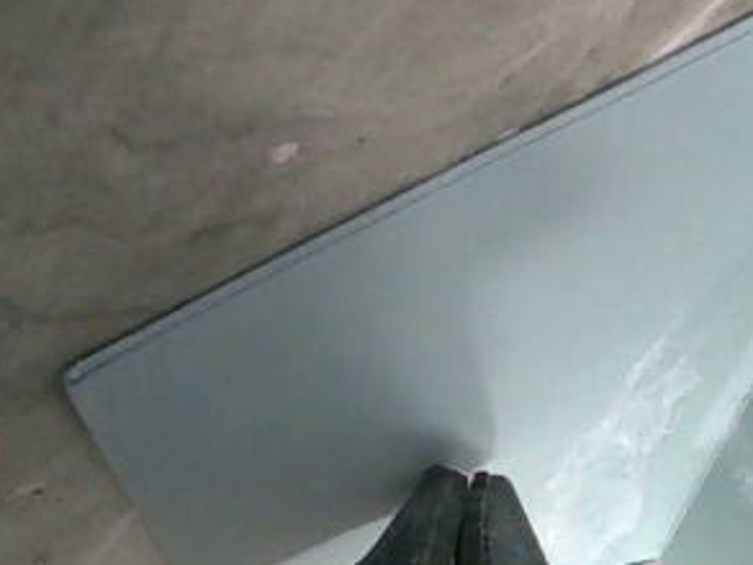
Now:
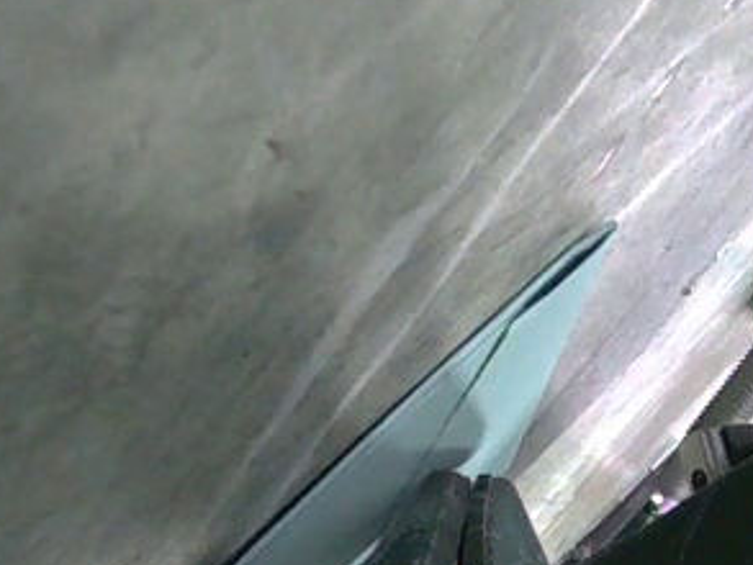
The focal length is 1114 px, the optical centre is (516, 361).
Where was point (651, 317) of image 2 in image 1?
out of view
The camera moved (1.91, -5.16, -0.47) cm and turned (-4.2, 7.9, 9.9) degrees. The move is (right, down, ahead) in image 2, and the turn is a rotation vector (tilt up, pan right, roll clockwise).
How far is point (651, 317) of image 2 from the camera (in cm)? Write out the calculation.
In image 1: out of view, so can't triangulate
Depth by eye: about 21.4 cm
